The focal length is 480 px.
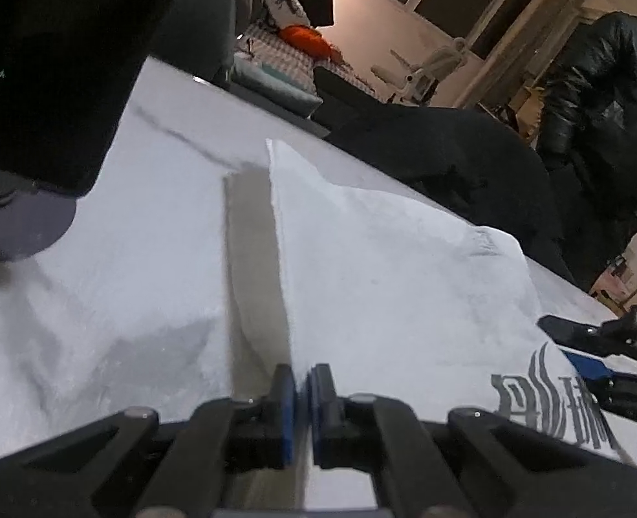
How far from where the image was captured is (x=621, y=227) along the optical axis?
4.185 ft

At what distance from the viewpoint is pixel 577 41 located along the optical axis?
1.16m

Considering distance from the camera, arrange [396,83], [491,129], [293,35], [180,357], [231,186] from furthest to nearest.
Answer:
[396,83], [293,35], [491,129], [231,186], [180,357]

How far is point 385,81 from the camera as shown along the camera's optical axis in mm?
3922

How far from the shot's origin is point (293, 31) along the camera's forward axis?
2955 mm

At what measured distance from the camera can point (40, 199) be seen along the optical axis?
0.18 meters

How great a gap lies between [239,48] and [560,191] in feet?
5.22

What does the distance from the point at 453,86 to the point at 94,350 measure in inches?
193.82

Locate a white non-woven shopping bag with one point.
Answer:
(388,271)

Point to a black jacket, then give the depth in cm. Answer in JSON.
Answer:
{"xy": [621, 110], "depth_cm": 109.5}

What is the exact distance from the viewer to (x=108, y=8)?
0.374 ft

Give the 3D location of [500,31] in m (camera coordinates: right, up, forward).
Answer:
(1.940, 2.409, 4.453)

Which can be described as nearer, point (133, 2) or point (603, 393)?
point (133, 2)

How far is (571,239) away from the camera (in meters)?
1.25

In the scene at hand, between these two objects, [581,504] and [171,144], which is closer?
[581,504]

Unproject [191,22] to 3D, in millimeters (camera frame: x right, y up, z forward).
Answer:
(-257, 485, 881)

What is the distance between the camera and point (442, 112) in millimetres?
851

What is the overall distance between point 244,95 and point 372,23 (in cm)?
381.6

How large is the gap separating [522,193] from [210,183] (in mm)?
857
